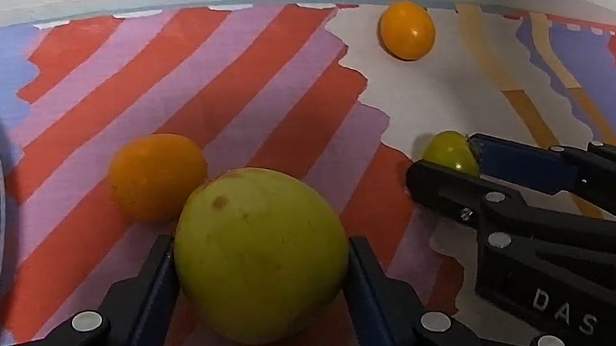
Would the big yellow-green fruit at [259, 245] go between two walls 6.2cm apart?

Yep.

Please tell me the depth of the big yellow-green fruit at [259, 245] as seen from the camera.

9.3cm.

